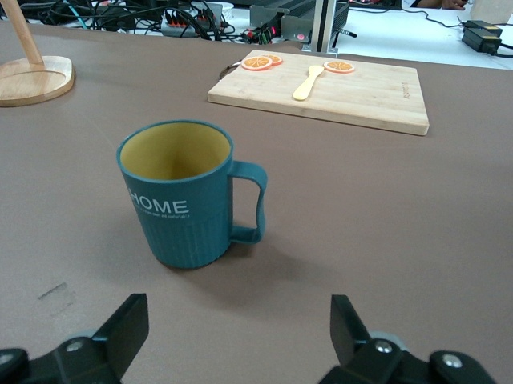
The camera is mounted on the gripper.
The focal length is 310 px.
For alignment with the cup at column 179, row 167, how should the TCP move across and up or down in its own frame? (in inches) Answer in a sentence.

The in-plane displacement from the gripper axis to the cup at column 179, row 167 amounts to 2.4 in left and 3.0 in up.

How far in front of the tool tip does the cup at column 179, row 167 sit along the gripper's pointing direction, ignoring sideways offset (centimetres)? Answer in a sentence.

The axial distance from the jaws to the cup at column 179, row 167 is 11.9 cm.

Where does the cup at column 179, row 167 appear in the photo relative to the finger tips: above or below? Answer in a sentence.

In the photo, the cup at column 179, row 167 is above the finger tips.

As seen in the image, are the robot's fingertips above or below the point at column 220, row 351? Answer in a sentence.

The robot's fingertips appear above the point at column 220, row 351 in the image.

